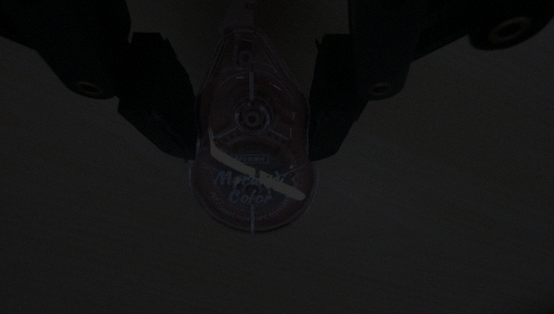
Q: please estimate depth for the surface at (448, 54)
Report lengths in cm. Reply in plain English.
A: The surface at (448, 54) appears at a camera distance of 12.9 cm.
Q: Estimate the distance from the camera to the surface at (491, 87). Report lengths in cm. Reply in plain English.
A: The depth of the surface at (491, 87) is 13.6 cm.
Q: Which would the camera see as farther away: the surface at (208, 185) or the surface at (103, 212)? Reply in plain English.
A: Of the pair the surface at (208, 185) and the surface at (103, 212), the one farther out is the surface at (103, 212).
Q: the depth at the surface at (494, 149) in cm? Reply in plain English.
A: The surface at (494, 149) appears at a camera distance of 15.3 cm.
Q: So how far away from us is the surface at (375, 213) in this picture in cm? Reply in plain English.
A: The surface at (375, 213) has a depth from the camera of 17.7 cm.
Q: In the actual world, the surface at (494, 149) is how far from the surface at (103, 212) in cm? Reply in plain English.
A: Measured point to point, the surface at (494, 149) and the surface at (103, 212) are 23.7 cm apart.
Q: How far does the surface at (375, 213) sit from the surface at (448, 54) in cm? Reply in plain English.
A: distance from the surface at (448, 54) to the surface at (375, 213) is roughly 9.7 cm
